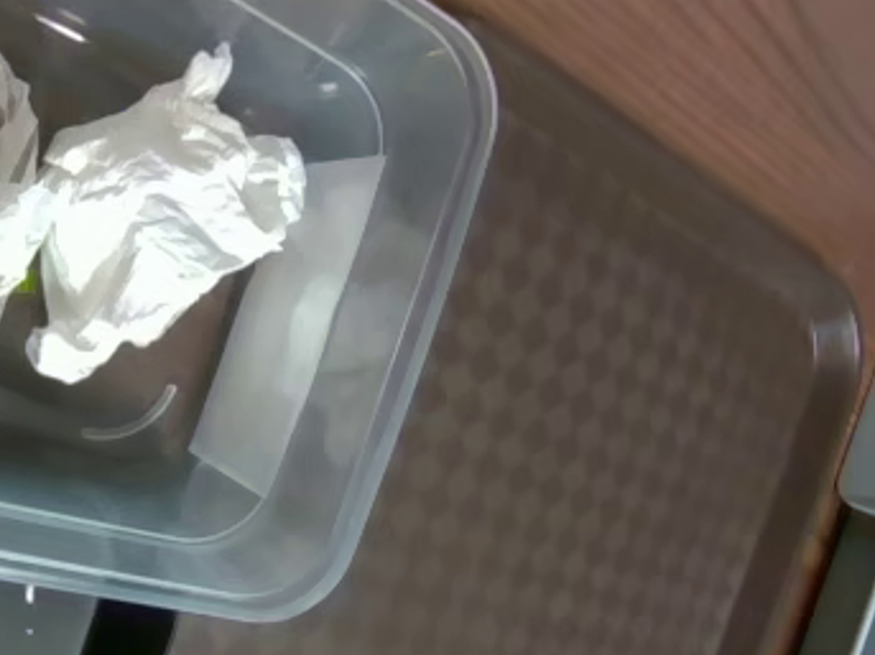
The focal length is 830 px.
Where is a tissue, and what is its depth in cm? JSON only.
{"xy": [174, 189], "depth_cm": 18.5}
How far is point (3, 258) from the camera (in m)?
0.174
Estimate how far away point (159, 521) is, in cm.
20.5
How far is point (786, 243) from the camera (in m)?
0.369
